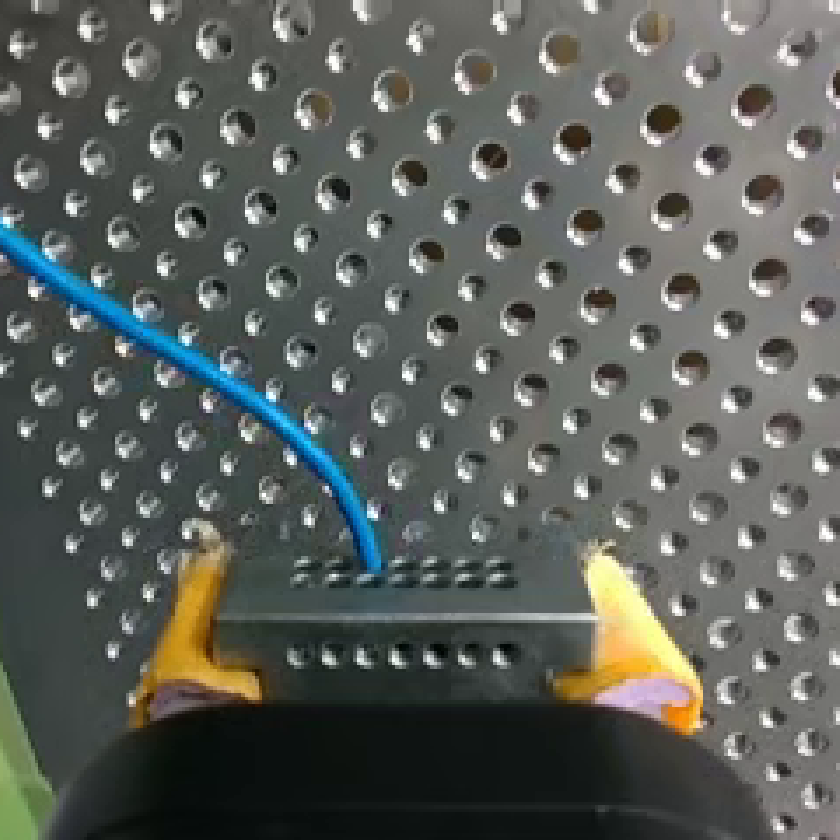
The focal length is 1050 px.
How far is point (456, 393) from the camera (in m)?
0.29
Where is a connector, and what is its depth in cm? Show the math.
Position in the image: (404, 638)
Opposite edges: (218, 633), (592, 619)
Size in the image = √((592 − 218)² + (633 − 619)²) = 374 px
Actual size ≈ 3.9 cm
Depth = focal length × actual size ÷ size in the image = 1050 × 3.9 ÷ 374 = 10.9 cm
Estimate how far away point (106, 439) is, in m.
0.31
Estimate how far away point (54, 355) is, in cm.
30.4
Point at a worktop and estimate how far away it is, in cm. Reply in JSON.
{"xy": [775, 264], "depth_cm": 25.7}
